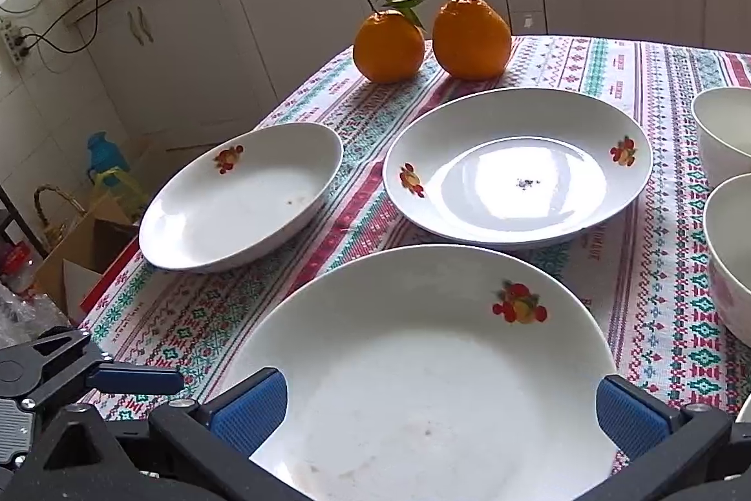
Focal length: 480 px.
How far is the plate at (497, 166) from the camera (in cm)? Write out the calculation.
True size ≈ 18.1 cm
Opposite edges: (384, 173), (652, 162)
Apparent size = √((652 - 384)² + (173 - 162)²) = 268 px
Depth = focal length × true size / apparent size = 480 × 18.1 / 268 = 32.4 cm
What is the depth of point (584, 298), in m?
0.260
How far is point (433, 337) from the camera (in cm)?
25.4
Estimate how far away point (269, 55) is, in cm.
128.4
